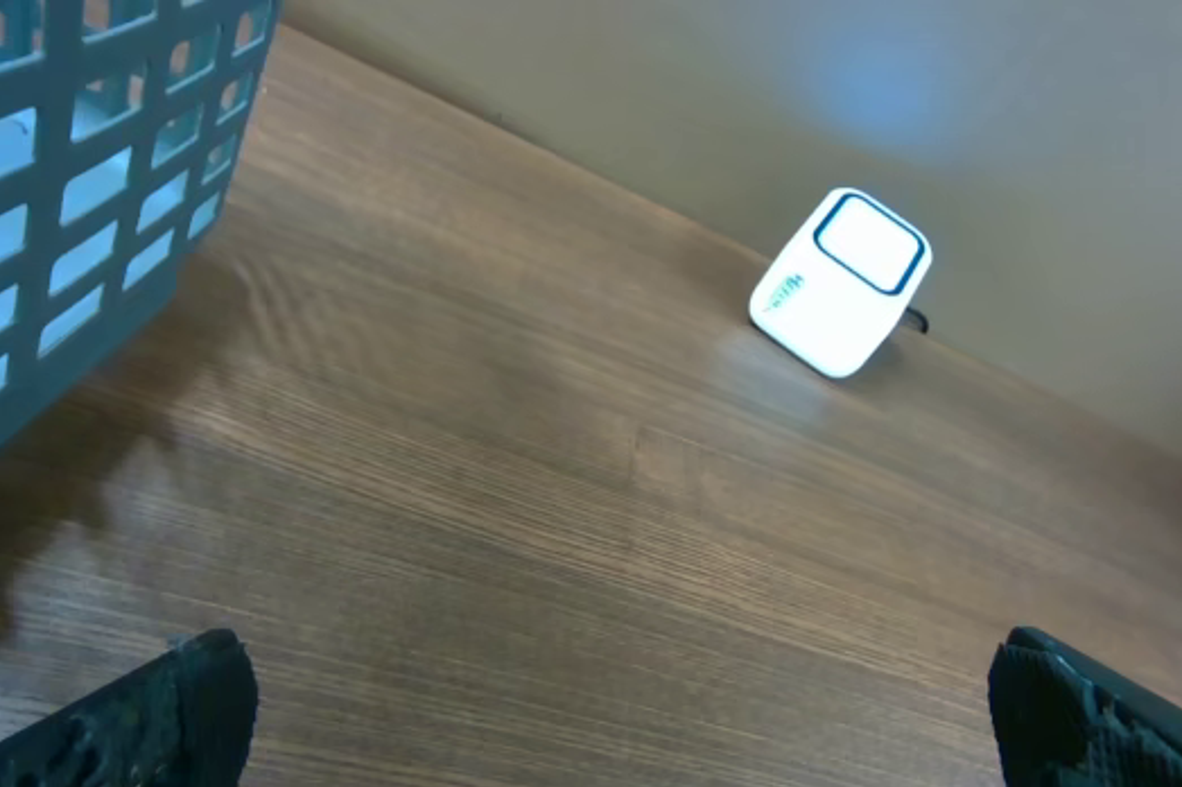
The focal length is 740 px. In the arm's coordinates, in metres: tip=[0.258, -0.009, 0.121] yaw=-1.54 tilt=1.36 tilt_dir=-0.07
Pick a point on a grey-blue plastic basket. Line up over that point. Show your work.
Grey-blue plastic basket: pixel (77, 98)
Going straight down, the gripper lands: below the image
Offset right in the image ≈ -0.122 m
Offset up in the image ≈ 0.106 m
Image right, in the arm's axes = (cos(yaw), sin(yaw)) = (cos(-1.54), sin(-1.54)) = (0.031, -1.000)
Image up, in the arm's axes = (-sin(yaw), cos(yaw)) = (1.000, 0.031)
Move = offset right × image right + offset up × image up = -0.122 × (0.031, -1.000) + 0.106 × (1.000, 0.031) = (0.102, 0.125) m
Target = tip + move = (0.258, -0.009) + (0.102, 0.125) = (0.360, 0.116) m
Length of the move = √(0.102² + 0.125²) = 0.161 m
Lined up to begin with (within 0.02 m)? 0.161 ≥ 0.02, so no
